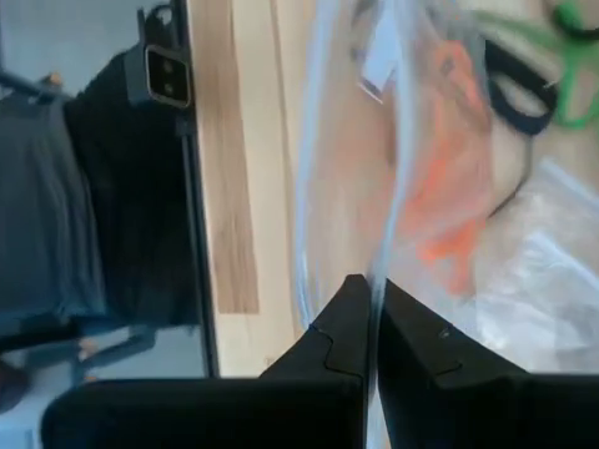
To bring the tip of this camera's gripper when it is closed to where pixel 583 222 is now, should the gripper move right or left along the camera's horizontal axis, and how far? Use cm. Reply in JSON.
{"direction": "right", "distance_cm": 15.0}

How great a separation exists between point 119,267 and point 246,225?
1.390ft

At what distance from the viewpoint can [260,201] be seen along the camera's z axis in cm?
34.8

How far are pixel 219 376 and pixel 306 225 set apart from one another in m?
0.17

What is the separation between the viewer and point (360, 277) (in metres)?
0.10

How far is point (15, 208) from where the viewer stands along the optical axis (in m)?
0.63

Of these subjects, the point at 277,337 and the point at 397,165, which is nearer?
the point at 397,165

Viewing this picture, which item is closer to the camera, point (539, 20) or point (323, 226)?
point (539, 20)

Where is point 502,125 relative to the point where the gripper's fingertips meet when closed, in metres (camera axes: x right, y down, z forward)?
(0.110, -0.082, 0.140)

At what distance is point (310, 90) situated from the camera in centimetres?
31.8

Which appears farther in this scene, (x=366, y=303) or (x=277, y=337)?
(x=277, y=337)

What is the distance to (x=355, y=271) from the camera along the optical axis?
306 millimetres

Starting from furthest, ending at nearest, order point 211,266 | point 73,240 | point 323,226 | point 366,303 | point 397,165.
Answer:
point 73,240 > point 211,266 > point 323,226 > point 397,165 > point 366,303

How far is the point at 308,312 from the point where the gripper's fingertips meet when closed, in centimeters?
22.7

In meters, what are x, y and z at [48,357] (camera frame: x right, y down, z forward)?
(-0.423, 0.225, 0.717)

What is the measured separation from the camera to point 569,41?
226 mm

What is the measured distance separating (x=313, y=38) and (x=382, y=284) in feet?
0.89

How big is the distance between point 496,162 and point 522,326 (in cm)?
10.6

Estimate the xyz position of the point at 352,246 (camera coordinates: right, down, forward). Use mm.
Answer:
(41, 16, 306)

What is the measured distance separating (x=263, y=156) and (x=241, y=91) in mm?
61

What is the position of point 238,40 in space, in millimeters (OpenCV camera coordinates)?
(-51, -158, 351)

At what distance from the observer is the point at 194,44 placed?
0.38 metres

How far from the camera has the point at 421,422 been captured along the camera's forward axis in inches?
2.53

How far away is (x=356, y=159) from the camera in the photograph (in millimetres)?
301

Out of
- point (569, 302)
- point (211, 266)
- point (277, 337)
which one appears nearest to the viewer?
point (569, 302)

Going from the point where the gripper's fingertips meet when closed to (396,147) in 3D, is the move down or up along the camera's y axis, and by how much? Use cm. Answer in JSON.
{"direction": "up", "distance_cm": 7.3}

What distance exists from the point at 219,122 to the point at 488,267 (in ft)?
0.83
